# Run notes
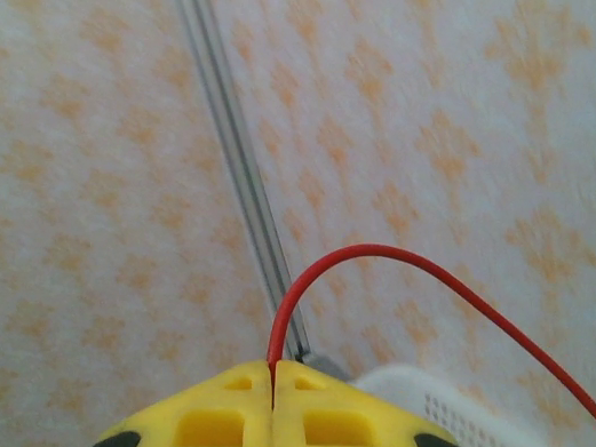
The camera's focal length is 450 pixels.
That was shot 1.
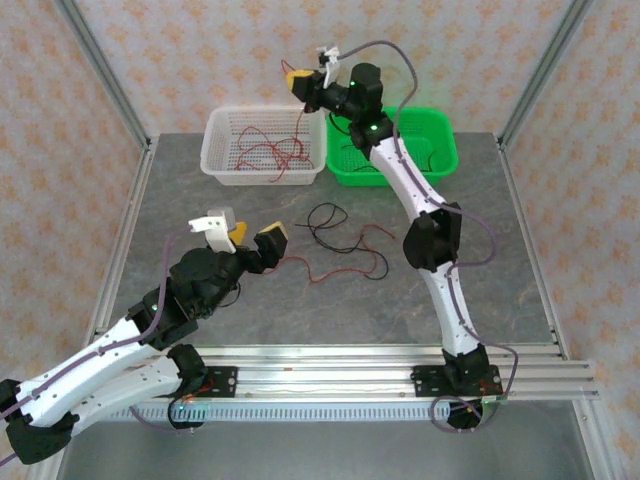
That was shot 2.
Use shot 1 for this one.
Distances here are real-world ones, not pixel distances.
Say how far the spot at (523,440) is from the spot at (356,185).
The estimated distance from the spot at (356,185) to the spot at (523,440) is 25.7cm.

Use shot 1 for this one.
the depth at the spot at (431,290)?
The distance between the lens and the spot at (431,290) is 40.6cm.

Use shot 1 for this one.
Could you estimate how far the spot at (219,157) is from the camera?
The spot at (219,157) appears at a camera distance of 63.4cm.

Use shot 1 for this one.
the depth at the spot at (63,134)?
The depth at the spot at (63,134) is 53.2cm.

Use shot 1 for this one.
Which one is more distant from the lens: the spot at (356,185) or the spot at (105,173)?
Of the spot at (356,185) and the spot at (105,173), the more remote from the camera is the spot at (105,173).

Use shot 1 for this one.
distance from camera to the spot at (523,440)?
The distance between the lens and the spot at (523,440) is 36.7cm.

